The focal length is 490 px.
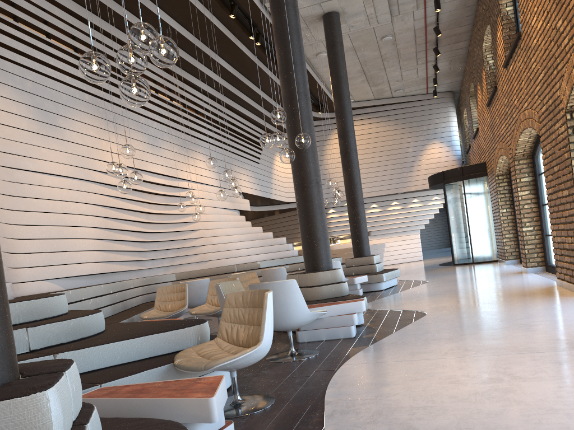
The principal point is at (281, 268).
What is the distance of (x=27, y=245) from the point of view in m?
6.26

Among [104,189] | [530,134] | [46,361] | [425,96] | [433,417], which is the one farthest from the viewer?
[425,96]

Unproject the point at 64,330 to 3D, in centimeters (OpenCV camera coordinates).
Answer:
(-158, 45, 360)

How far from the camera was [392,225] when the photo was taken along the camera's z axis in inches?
777

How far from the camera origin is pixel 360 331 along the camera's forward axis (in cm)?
570

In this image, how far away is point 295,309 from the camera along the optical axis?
14.9 feet

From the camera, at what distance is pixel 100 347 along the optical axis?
3.37 m

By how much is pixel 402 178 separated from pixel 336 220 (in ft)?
9.54

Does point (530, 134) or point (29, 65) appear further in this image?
point (530, 134)

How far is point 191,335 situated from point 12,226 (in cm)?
363

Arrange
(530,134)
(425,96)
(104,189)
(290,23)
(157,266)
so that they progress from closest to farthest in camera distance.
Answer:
(290,23) < (104,189) < (530,134) < (157,266) < (425,96)

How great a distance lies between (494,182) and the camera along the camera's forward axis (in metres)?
12.5

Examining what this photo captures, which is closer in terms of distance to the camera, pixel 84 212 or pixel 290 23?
pixel 290 23

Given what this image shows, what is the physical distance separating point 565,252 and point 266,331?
518 cm

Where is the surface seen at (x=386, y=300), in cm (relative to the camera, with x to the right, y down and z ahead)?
(174, 54, 817)

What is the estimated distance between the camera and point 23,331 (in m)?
3.39

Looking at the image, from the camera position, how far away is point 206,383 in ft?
8.64

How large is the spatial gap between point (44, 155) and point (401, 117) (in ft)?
47.4

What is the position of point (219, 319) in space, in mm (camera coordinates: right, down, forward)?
(-866, 716, 6925)

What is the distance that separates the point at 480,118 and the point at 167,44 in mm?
12892

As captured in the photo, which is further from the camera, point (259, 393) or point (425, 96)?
point (425, 96)

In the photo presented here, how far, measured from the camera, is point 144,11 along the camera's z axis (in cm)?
875

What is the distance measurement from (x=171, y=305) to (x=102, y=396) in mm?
4872
